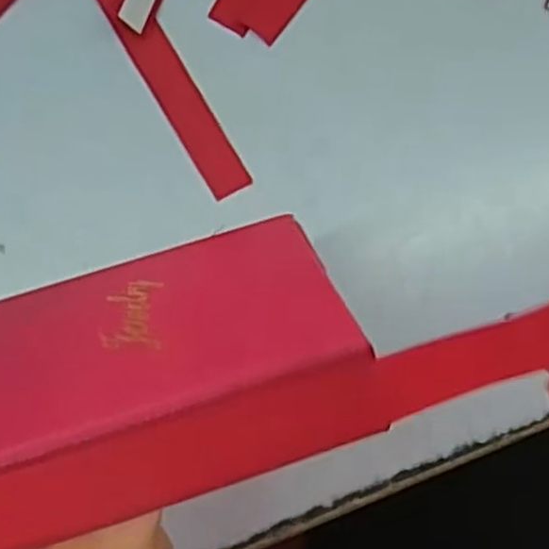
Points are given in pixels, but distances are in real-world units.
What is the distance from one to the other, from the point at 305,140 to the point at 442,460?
13.4cm

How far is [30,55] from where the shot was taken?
29.3cm

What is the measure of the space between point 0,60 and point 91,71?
3.2 cm

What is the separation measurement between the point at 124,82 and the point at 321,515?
179 millimetres

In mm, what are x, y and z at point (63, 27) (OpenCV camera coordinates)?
(-77, -90, 293)

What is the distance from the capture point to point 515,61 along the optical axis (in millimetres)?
291

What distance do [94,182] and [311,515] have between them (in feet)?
0.49

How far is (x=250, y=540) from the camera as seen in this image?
0.28 meters

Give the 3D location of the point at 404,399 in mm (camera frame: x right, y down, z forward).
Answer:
(26, 25, 147)

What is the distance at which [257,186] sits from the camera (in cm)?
28.7

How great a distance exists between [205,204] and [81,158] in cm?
4.8

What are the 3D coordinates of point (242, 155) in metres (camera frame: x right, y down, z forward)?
(-0.011, -0.045, 0.289)

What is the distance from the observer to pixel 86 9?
29.4 cm

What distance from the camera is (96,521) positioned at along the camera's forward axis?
142 millimetres

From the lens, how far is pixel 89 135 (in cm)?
29.1

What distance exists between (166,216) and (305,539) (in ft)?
0.89

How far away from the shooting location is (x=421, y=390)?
0.15 meters

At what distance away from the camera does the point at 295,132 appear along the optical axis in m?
0.29
